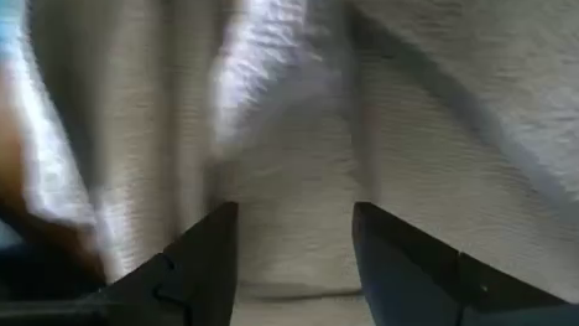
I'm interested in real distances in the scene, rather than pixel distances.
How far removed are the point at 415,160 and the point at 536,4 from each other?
0.164 ft

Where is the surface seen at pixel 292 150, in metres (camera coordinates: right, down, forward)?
(0.001, -0.004, 0.132)

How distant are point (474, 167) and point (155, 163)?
10.2 centimetres

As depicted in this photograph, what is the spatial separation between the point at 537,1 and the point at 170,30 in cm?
10.1

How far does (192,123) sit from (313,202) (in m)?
0.049

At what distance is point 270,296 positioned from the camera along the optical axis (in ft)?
0.490

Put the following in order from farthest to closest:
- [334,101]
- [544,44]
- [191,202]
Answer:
1. [191,202]
2. [334,101]
3. [544,44]

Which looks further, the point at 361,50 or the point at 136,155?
the point at 136,155

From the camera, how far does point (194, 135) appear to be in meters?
0.135

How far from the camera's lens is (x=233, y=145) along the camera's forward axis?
0.435ft

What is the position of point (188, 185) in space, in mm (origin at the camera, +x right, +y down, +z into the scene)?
(-36, 8, 141)

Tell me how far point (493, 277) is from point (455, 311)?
1.1 cm

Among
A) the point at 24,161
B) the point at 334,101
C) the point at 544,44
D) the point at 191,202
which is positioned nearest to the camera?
the point at 544,44

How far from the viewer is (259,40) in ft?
0.368

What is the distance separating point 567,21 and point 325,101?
6.3 cm

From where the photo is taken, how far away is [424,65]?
0.111 metres

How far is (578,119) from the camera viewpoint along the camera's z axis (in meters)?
0.107

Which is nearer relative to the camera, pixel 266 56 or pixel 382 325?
pixel 382 325

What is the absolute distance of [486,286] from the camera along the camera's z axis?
64mm

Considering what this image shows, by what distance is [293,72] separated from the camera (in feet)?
0.383

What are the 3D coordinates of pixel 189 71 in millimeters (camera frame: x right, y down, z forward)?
(-33, -30, 129)

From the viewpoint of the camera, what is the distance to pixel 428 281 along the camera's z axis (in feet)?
0.227

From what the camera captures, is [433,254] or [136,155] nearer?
[433,254]
